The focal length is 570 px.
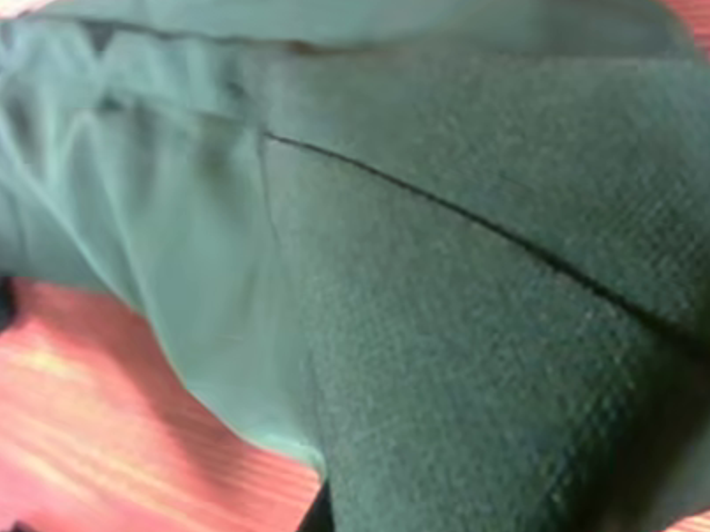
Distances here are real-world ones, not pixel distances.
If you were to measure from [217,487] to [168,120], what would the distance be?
24.4cm

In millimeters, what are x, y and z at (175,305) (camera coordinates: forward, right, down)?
(285, -86, 19)

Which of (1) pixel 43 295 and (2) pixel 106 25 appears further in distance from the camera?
(1) pixel 43 295

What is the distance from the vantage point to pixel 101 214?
11.48 inches

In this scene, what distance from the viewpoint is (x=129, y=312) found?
0.392 metres

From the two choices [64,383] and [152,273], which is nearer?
[152,273]

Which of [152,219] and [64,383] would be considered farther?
[64,383]

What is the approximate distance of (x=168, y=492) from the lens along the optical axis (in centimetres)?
43.1

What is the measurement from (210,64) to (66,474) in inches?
16.84

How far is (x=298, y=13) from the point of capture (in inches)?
9.47

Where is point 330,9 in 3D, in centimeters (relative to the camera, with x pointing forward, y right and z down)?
(23.1, -1.0, -10.4)

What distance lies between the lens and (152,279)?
11.24 inches

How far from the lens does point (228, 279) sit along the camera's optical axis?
0.274 m

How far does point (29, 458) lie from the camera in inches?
22.39

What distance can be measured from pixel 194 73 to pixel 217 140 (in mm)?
32

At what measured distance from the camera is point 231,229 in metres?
0.270

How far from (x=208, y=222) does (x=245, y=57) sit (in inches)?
3.02

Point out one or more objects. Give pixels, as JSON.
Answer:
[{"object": "green fabric", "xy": [518, 291]}]
